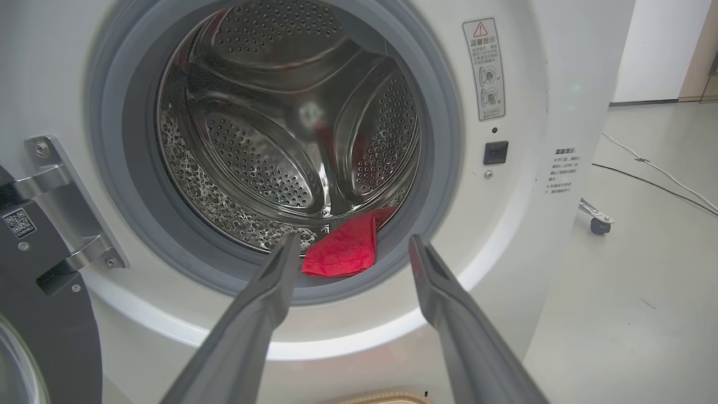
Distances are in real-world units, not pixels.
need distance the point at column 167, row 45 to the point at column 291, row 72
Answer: 0.314 m
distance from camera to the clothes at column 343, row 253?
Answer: 0.316 m
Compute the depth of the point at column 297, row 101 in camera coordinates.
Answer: 0.544 m
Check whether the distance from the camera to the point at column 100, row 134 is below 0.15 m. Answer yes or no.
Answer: no
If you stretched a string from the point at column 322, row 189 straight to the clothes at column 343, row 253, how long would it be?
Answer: 0.367 m
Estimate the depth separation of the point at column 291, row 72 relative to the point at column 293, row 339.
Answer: 0.170 m
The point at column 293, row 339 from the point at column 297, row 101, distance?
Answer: 0.435 m
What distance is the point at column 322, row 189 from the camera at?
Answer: 0.659 m
